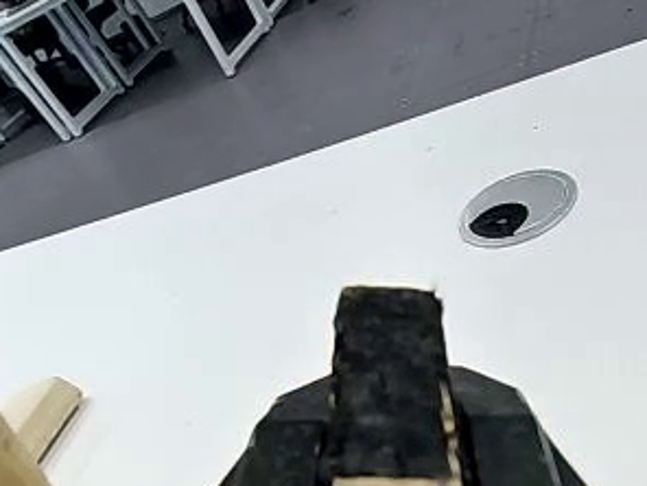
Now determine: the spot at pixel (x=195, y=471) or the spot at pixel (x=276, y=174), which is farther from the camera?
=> The spot at pixel (x=276, y=174)
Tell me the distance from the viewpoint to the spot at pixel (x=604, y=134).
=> 0.328 meters
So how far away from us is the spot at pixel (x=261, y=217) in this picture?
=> 0.444 meters
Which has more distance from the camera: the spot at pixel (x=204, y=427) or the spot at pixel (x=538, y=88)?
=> The spot at pixel (x=538, y=88)
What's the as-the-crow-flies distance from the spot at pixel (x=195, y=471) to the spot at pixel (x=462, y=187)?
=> 0.195 meters
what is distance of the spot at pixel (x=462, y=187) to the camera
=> 0.355 meters
